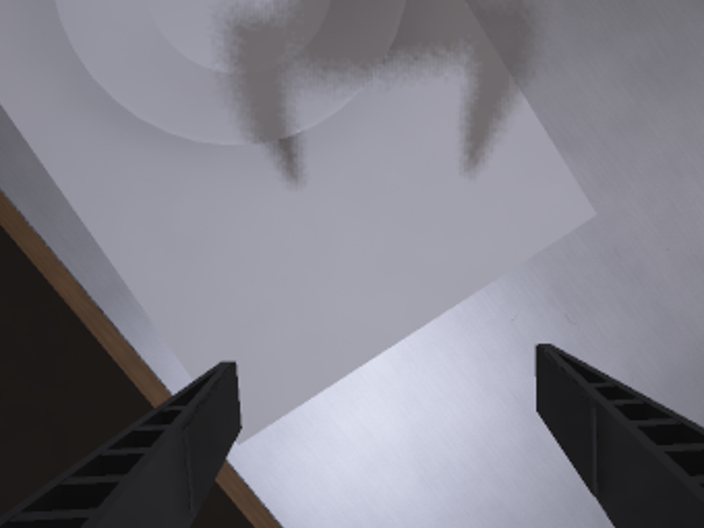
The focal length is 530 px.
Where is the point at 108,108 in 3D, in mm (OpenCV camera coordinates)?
(-115, -74, 253)

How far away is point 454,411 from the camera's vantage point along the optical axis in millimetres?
271

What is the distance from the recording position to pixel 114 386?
0.864 meters

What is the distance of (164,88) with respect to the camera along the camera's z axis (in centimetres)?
23.9

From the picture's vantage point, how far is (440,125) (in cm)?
25.0

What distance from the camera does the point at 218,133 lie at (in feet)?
0.777

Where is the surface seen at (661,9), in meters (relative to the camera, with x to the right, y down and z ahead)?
(0.149, -0.122, 0.240)

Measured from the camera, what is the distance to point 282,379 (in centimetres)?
27.0

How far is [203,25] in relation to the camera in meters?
0.243

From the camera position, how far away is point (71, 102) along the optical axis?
253 mm

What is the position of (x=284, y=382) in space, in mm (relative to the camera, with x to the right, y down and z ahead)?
(-33, 58, 271)

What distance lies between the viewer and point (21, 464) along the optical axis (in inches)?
25.08
